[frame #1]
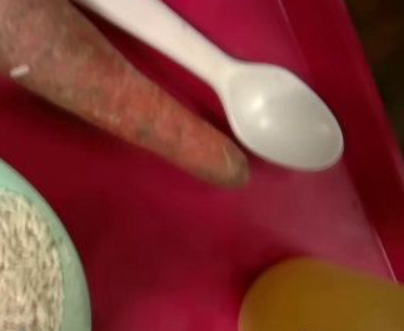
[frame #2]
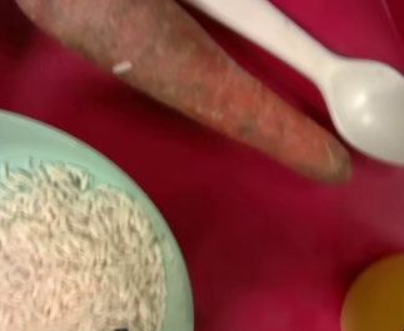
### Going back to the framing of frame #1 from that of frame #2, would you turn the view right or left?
right

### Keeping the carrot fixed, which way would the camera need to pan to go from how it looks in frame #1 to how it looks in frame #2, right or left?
left

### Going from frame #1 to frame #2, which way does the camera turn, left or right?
left

